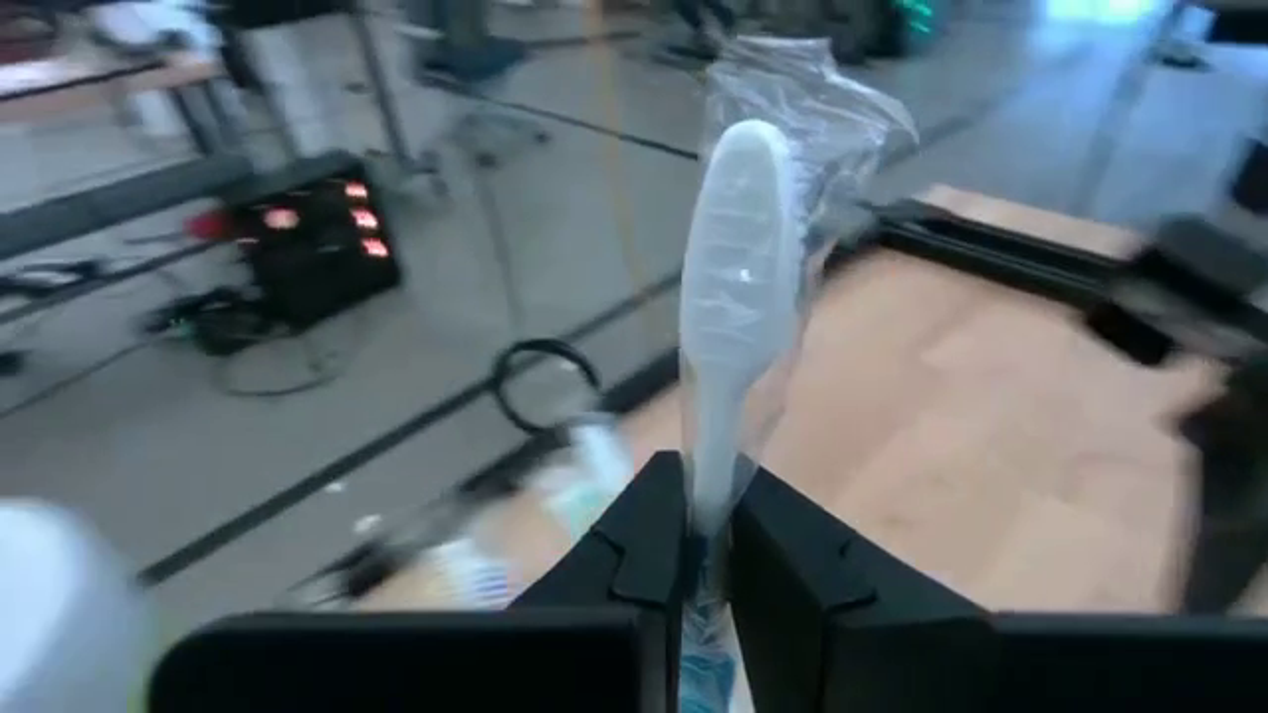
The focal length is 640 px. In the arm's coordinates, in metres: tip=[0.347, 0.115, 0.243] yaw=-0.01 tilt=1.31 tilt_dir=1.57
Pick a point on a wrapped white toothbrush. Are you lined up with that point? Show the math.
Wrapped white toothbrush: at (732, 236)
Going straight down, the gripper lands at: (698, 474)
Gap right in the image ≈ 0.004 m
Gap up in the image ≈ -0.002 m
Image right, in the arm's axes = (cos(yaw), sin(yaw)) = (cos(-0.01), sin(-0.01)) = (1.000, -0.010)
Image up, in the arm's axes = (-sin(yaw), cos(yaw)) = (0.010, 1.000)
Move = gap right × image right + gap up × image up = 0.004 × (1.000, -0.010) + (-0.002) × (0.010, 1.000) = (0.004, -0.002) m
Goal = tip + move = (0.347, 0.115) + (0.004, -0.002) = (0.351, 0.113) m
Distance to move = √(0.004² + (-0.002)²) = 0.004 m
Lined up (within 0.02 m)? 0.004 < 0.02, so yes
